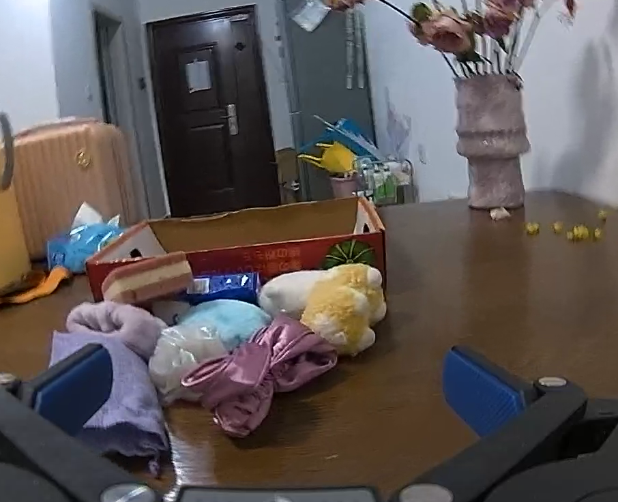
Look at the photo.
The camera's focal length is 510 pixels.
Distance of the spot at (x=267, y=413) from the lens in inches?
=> 13.5
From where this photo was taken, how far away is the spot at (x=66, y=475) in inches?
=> 2.3
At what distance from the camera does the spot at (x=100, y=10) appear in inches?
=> 138.7
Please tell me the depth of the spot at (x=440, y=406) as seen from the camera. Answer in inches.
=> 12.7
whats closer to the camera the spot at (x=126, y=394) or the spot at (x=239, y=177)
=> spot at (x=126, y=394)
